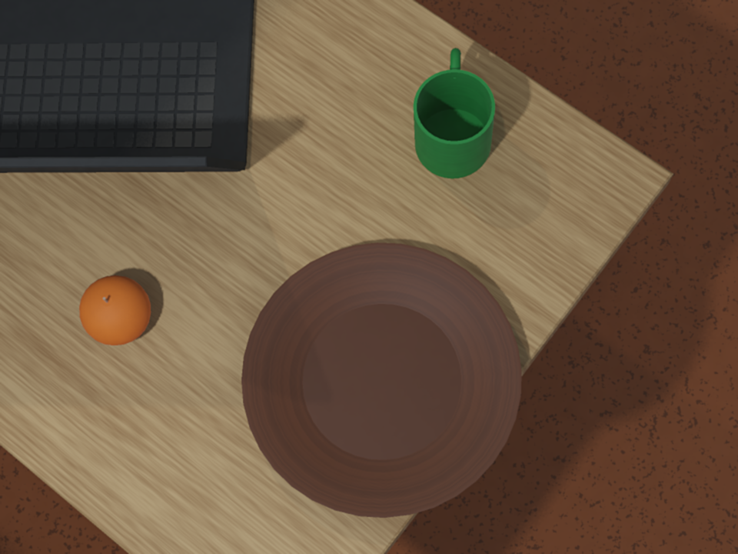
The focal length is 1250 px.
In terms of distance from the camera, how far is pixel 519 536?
5.793ft

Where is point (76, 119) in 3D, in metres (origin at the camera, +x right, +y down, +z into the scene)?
(-0.284, -0.153, 1.211)

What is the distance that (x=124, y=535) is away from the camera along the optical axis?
1.105 m

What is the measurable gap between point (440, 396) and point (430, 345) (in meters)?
0.048

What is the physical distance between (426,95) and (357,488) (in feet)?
1.187

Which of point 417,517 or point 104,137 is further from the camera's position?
point 417,517

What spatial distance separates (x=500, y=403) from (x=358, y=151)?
0.281 metres

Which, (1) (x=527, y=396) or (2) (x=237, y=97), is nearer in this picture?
(2) (x=237, y=97)

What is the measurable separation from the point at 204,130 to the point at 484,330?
33.2cm

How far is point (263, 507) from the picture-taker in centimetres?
110.6

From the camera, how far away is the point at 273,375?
112.7 cm

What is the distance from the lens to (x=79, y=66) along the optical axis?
1.228 m

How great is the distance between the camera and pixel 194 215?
46.86 inches

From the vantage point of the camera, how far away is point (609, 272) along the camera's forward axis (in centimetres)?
187.2

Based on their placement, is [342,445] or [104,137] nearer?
[342,445]

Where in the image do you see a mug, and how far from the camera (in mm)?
[453,118], 1201 mm

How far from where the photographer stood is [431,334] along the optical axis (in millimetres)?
1140

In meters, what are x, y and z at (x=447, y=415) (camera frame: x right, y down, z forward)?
(0.071, 0.124, 1.117)
